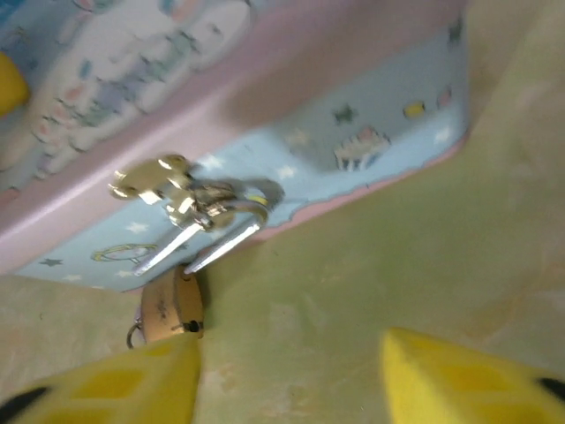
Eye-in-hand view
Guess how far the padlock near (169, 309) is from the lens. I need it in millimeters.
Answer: 136
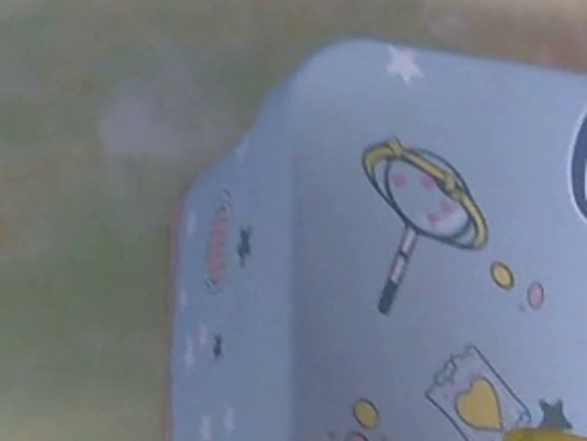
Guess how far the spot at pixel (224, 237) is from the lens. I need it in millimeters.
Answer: 148
